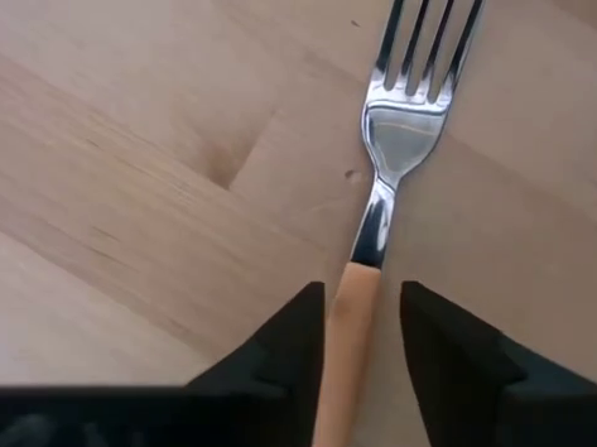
<question>how far forward along the tool axis is the small fork at (384, 166) relative to the finger tips</question>
<answer>about 2.4 cm</answer>
<question>Is the closest approach of the TCP's axis to the small fork at (384, 166) within 2 cm? Return a boolean.</question>
<answer>false</answer>
